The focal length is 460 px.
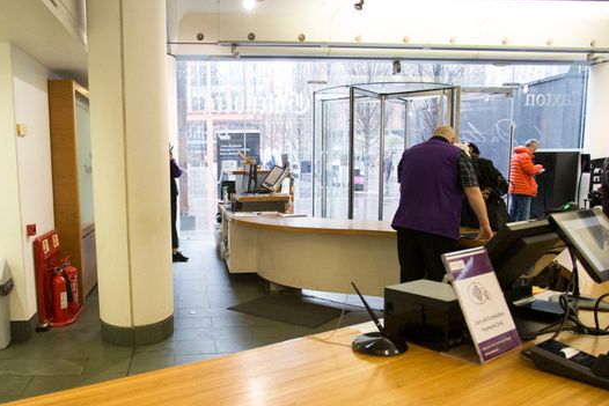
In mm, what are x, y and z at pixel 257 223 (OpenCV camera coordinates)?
(-484, 213, 4707)

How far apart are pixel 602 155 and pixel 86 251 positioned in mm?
8201

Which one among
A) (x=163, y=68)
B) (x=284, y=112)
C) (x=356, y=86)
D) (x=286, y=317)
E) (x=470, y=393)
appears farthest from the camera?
(x=284, y=112)

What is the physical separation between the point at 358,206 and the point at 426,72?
300cm

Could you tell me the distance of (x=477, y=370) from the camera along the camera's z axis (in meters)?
1.41

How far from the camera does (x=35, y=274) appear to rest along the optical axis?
390 centimetres

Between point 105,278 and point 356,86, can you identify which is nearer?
point 105,278

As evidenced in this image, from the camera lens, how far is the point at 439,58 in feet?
24.8

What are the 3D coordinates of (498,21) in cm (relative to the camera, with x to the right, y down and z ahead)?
(306, -287, 727)

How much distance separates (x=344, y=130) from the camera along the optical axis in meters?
7.46

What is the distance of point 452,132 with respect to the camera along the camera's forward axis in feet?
11.3

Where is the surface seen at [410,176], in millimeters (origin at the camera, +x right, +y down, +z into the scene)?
(780, -198, 3403)

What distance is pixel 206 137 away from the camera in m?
8.40

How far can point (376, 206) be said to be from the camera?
728 cm

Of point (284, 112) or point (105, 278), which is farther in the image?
point (284, 112)

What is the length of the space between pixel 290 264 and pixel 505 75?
6.34 meters

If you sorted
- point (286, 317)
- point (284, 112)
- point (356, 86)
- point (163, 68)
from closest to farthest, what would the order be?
point (163, 68) → point (286, 317) → point (356, 86) → point (284, 112)

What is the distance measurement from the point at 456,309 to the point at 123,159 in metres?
2.80

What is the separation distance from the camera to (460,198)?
11.0 ft

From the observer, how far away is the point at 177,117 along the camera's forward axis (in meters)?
7.72

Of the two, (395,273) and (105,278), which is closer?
(105,278)

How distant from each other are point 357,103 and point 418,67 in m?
2.21

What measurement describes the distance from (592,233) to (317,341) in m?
1.03
